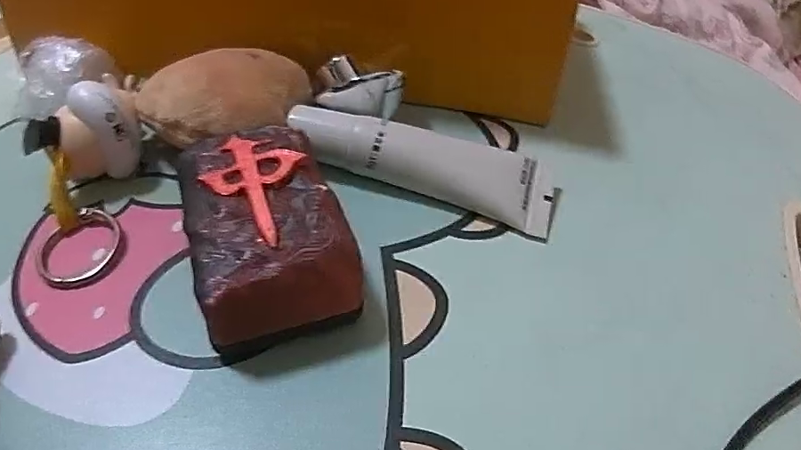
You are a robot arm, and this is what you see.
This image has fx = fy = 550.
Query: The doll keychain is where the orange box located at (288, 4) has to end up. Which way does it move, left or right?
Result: left
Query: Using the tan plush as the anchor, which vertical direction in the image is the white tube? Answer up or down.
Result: down
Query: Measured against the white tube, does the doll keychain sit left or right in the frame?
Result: left
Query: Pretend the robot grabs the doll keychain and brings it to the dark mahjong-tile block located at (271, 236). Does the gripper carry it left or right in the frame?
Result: right
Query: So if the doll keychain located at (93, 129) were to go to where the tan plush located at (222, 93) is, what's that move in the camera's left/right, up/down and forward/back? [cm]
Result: right: 4.2 cm, up: 0.9 cm, forward: 0.1 cm
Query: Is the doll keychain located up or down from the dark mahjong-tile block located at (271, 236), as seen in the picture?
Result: up
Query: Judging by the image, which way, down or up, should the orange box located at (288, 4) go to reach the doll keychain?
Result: down
